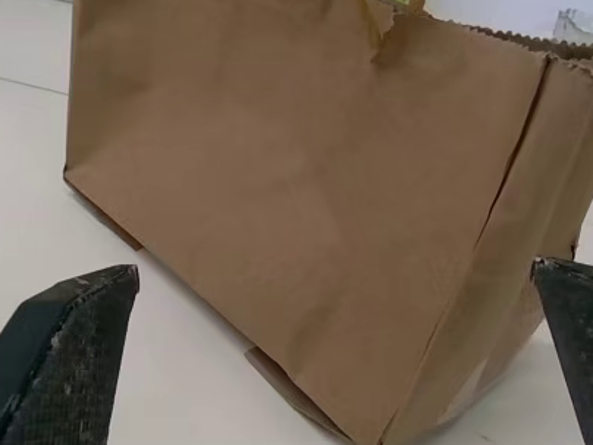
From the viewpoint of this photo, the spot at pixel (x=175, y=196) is 9 inches away.
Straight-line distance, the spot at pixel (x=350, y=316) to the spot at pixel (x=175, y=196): 4 inches.
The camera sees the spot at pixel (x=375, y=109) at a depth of 7 inches.
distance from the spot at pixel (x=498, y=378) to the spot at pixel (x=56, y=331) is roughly 7 inches
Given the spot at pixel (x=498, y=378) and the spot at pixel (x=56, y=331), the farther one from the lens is the spot at pixel (x=498, y=378).
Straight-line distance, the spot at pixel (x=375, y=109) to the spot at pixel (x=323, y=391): 4 inches.
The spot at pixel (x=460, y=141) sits 6 inches from the camera.
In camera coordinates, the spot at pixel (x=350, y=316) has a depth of 7 inches.
